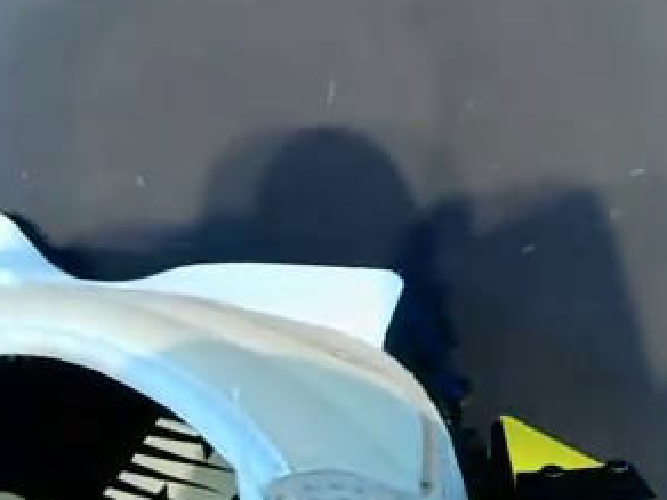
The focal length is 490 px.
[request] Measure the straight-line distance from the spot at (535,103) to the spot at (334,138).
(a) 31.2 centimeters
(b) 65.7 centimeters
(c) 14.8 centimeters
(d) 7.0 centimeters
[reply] d
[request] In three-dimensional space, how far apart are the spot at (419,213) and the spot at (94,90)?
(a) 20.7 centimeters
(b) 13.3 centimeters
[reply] b
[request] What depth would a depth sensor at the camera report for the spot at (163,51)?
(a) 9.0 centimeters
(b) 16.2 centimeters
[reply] b
